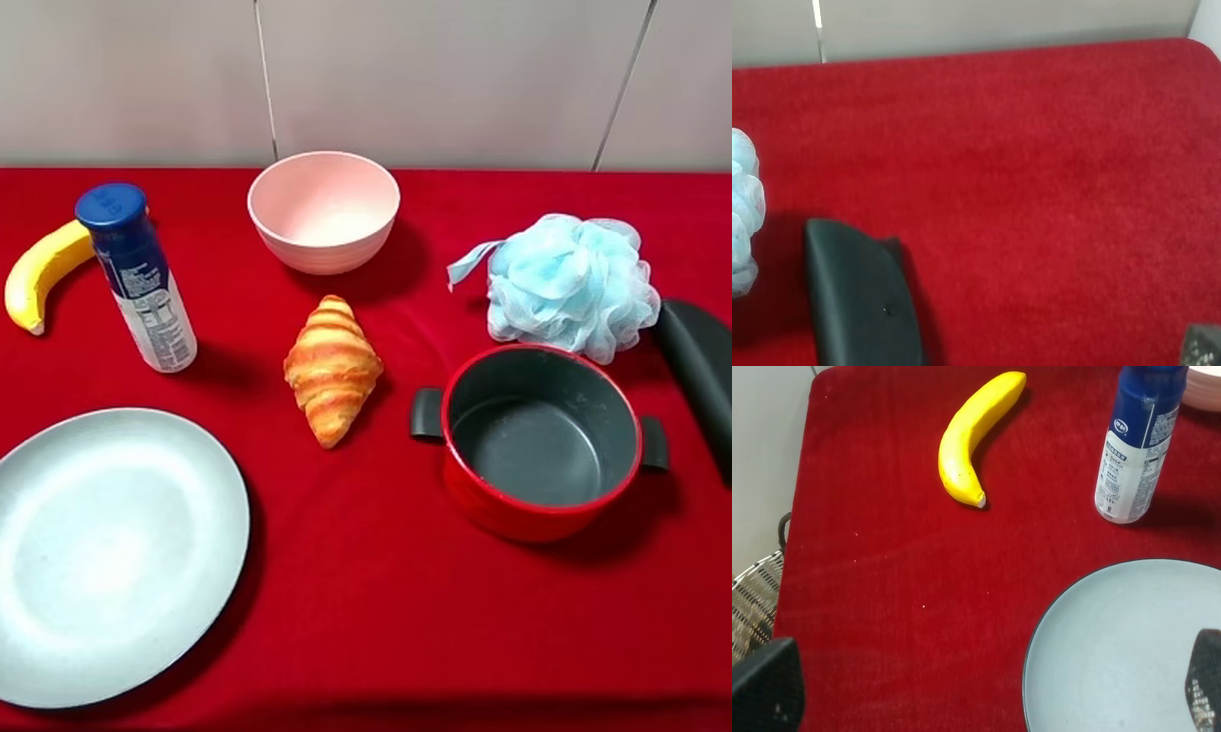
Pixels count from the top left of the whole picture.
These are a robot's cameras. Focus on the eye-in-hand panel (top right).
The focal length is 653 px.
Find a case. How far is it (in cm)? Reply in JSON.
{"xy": [873, 340], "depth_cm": 39.5}
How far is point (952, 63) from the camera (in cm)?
65.1
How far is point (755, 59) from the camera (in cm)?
66.5
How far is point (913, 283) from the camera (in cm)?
46.8
